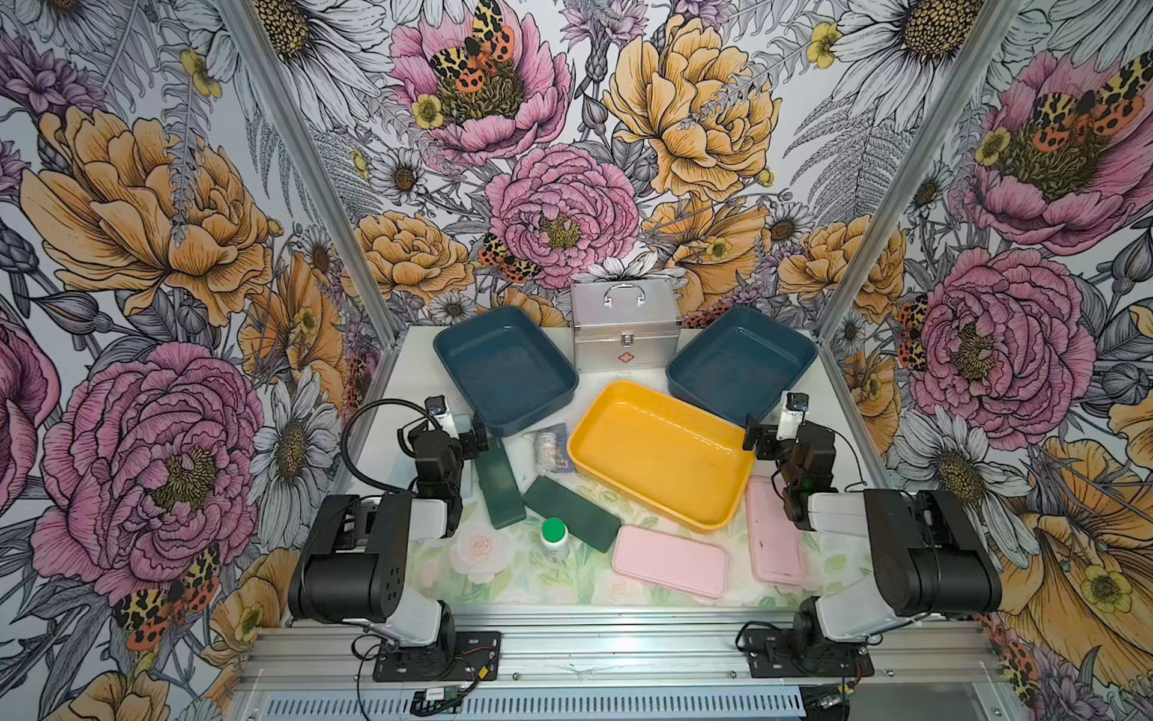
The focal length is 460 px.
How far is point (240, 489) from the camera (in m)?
0.738
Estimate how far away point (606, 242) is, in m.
1.070
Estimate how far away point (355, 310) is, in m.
1.111
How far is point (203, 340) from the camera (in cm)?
66.6
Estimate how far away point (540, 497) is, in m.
0.926
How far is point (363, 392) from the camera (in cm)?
114.7
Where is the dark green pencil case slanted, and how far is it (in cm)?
(593, 526), 88.2 cm
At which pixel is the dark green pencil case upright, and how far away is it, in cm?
(504, 505), 91.4 cm
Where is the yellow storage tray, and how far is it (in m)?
(626, 435), 1.027 m
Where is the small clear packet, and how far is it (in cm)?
(553, 453), 96.5 cm
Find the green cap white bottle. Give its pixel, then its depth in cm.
(554, 532), 79.2 cm
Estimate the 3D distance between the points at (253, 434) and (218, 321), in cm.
19.7
